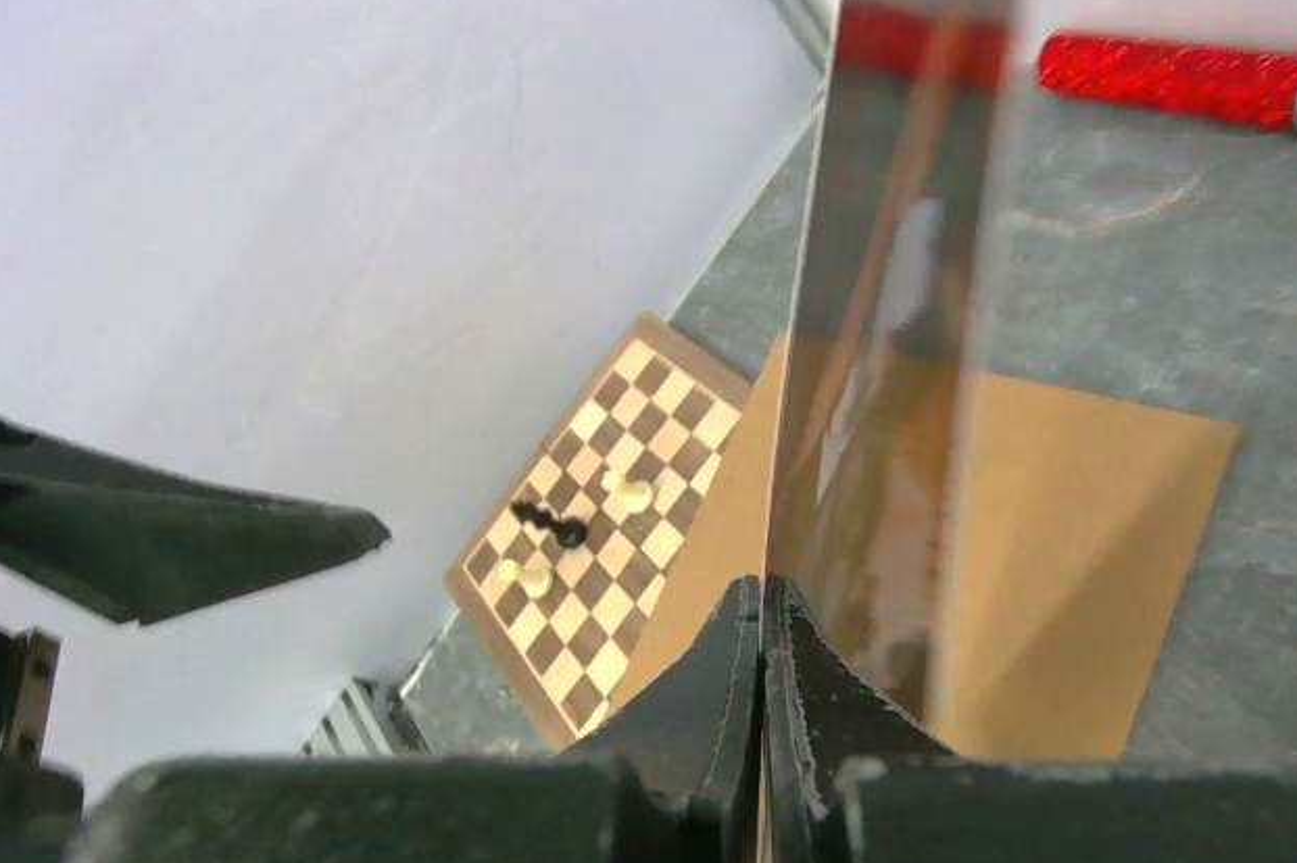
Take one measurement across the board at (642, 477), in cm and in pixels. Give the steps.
Actual size ≈ 28.4 cm
Endpoints: (505, 675), (721, 366)
Size in the image = √((721 − 505)² + (675 − 366)²) = 377 px
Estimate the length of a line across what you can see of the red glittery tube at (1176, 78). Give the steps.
Actual size ≈ 3.9 cm
Endpoints: (1174, 111), (1180, 44)
Size in the image = √((1180 − 1174)² + (111 − 44)²) = 67 px
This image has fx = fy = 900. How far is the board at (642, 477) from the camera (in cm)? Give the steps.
Depth = focal length × actual size / size in the image = 900 × 28.4 / 377 = 67.8 cm
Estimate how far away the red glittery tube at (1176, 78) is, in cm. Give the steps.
Depth = focal length × actual size / size in the image = 900 × 3.9 / 67 = 52.4 cm
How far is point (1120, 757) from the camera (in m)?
0.441
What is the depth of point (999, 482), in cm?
52.7
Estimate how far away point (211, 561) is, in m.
0.221
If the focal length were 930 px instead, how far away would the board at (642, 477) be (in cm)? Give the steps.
Depth = focal length × actual size / size in the image = 930 × 28.4 / 377 = 70.1 cm
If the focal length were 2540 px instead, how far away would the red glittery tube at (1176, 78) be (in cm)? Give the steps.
Depth = focal length × actual size / size in the image = 2540 × 3.9 / 67 = 147.9 cm
